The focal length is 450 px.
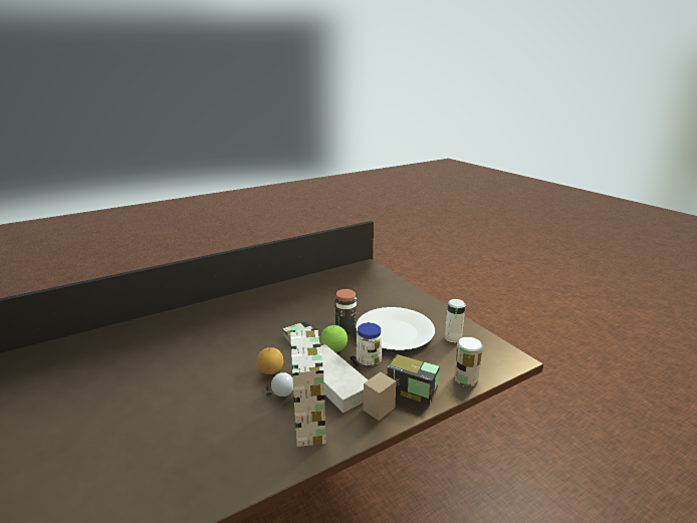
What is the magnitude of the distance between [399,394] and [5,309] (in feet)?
3.987

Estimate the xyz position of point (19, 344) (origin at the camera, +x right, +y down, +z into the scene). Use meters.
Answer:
(-1.049, 0.270, 1.411)

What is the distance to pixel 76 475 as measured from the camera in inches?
38.71

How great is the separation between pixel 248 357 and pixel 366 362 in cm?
35.9

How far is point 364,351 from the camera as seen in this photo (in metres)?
1.315

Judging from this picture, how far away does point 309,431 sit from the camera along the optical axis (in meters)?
1.047

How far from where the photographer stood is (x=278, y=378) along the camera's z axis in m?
1.193

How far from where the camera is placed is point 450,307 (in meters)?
1.403

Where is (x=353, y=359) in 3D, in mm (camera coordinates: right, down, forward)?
(13, 295, 1348)

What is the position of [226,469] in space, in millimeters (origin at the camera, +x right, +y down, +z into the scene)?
(-270, 462, 1002)

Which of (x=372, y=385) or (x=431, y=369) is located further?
(x=431, y=369)

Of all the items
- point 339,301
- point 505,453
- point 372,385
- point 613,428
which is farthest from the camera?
point 613,428

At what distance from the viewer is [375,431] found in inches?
43.61

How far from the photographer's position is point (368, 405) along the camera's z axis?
115.0cm

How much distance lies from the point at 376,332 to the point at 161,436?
61.4 cm

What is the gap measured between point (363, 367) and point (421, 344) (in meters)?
0.201

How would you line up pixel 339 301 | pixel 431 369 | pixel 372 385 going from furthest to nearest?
pixel 339 301, pixel 431 369, pixel 372 385

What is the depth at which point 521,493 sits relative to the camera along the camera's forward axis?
1657 mm

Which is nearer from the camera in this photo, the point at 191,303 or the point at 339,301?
the point at 339,301

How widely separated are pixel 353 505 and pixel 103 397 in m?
0.924

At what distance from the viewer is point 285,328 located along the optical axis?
4.820 feet

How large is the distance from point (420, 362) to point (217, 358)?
0.609m
